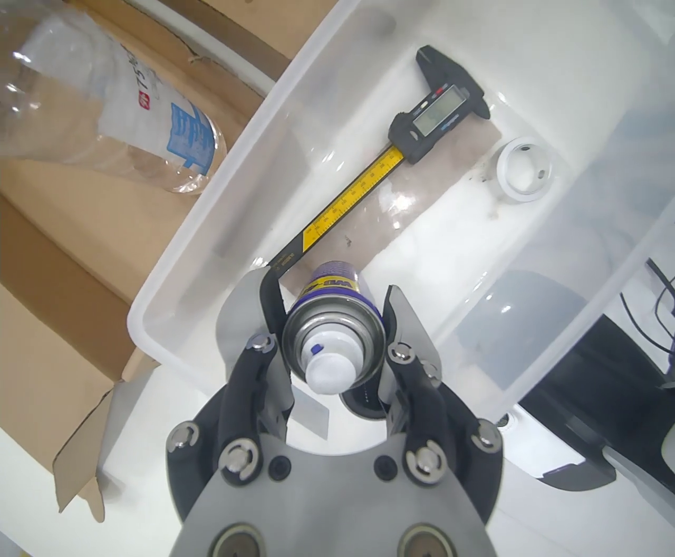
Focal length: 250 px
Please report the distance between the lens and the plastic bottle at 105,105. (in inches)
4.0 inches.
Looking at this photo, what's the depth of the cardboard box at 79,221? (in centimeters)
About 22.1 centimeters.
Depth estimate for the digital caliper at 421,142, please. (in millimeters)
183 millimeters, roughly.
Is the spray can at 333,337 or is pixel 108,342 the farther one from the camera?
I'd go with pixel 108,342.
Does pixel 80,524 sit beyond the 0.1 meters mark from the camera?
Yes.
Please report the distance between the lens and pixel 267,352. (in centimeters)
9.5 centimeters.
